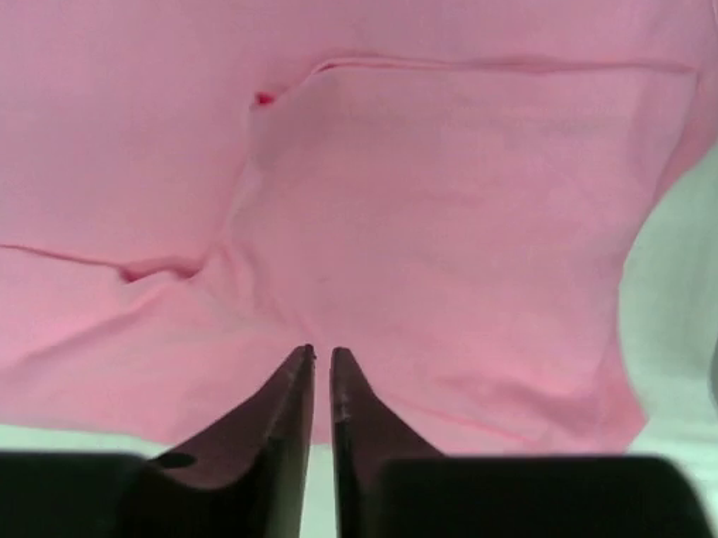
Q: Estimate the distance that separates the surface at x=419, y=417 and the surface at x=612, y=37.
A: around 7.8 in
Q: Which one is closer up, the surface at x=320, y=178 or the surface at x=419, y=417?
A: the surface at x=320, y=178
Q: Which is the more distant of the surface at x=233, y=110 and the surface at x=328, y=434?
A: the surface at x=328, y=434
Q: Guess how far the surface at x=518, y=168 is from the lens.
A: around 9.4 in
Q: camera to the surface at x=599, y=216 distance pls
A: around 9.6 in
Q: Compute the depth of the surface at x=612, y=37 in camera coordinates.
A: around 8.4 in
